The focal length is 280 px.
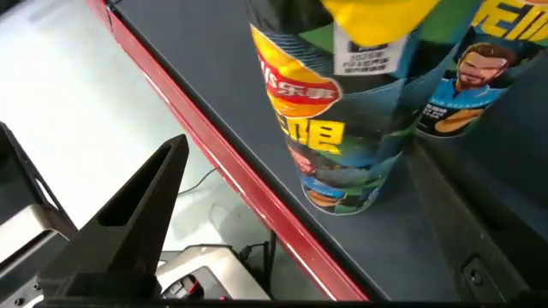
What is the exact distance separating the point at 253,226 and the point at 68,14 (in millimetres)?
1735

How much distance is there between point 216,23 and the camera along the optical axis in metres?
0.35

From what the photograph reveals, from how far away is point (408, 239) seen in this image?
0.21m

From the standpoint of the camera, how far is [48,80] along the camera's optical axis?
1528 mm

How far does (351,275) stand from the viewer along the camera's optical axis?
0.685ft

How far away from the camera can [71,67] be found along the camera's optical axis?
153.6 centimetres

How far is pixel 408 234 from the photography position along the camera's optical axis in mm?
211

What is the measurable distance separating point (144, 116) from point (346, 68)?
1.44 m

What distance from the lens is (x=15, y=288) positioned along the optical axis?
36.8 centimetres

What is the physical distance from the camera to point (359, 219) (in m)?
0.22

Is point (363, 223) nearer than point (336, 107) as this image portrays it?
No

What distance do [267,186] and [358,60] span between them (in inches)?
7.47

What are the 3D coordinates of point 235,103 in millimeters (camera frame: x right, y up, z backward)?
(-40, 54, -290)

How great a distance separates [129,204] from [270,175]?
0.17 metres

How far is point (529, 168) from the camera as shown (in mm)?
219

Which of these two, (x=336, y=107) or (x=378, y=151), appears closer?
(x=336, y=107)

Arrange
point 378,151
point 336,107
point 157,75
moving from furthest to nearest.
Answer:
point 157,75, point 378,151, point 336,107

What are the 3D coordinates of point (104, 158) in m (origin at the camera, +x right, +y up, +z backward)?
(-0.788, -0.012, -1.298)

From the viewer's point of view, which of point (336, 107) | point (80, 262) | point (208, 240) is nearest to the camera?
point (80, 262)

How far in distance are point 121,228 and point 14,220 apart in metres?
0.43

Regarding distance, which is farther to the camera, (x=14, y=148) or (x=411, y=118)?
(x=14, y=148)

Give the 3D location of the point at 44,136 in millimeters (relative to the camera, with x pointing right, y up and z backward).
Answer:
(-1153, 100, -1401)

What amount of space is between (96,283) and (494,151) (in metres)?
0.28
